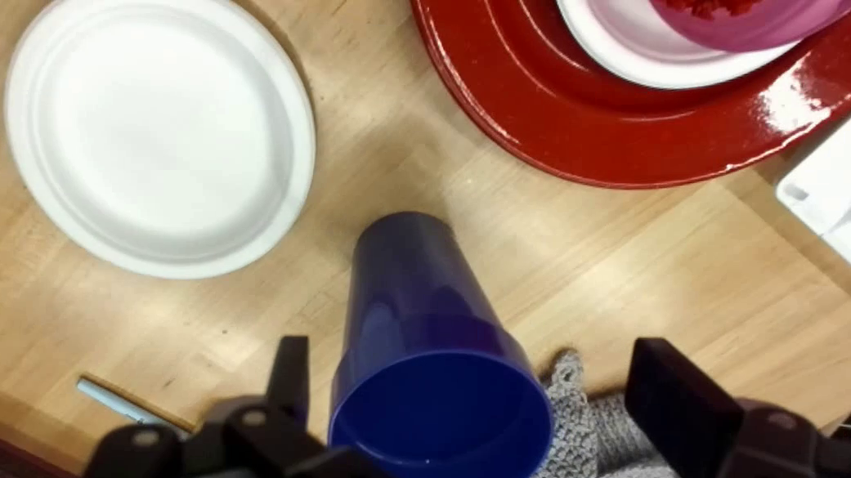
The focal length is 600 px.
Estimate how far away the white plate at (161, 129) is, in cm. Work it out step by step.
Actual span ~ 15.2 cm
Opposite edges: (9, 139), (314, 139)
Apparent span = 314 - 9 = 305 px
Depth = focal length * actual span / apparent span = 600 * 15.2 / 305 = 29.9 cm
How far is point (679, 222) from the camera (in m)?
0.352
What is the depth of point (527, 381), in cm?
22.5
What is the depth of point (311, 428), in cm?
43.3
